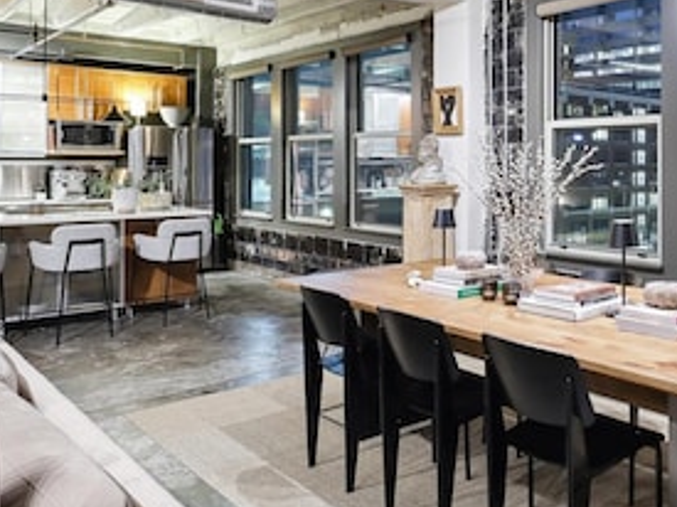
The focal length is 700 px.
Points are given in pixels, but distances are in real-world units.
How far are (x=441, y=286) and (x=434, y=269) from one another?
0.38 meters

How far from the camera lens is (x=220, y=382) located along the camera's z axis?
15.8ft

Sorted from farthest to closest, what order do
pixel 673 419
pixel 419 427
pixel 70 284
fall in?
1. pixel 70 284
2. pixel 419 427
3. pixel 673 419

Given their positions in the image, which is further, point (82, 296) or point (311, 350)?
point (82, 296)

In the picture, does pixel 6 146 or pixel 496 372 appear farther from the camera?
pixel 6 146

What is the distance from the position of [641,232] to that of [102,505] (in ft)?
13.1

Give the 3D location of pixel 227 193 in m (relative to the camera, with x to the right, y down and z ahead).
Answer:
(-1.33, -0.82, 9.58)

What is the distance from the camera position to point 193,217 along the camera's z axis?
7.01 meters

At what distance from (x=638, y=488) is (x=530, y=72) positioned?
3161 mm

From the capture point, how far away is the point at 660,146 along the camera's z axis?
4.18 meters

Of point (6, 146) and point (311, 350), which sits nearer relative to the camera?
point (311, 350)

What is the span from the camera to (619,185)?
4625mm

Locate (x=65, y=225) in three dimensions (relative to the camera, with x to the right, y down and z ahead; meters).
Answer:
(-2.09, -0.27, 6.29)

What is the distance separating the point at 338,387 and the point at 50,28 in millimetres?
6274

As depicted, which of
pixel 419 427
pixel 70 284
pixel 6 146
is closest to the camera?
pixel 419 427

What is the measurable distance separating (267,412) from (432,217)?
1999 millimetres

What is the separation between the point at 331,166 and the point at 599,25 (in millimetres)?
3568

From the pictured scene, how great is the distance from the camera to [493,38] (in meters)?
5.27

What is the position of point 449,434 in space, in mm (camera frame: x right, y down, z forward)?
(399, 617, 2482)

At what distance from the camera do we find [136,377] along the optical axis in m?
5.05

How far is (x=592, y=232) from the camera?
4.91 m

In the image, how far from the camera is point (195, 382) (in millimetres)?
4849

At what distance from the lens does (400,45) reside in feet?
21.1
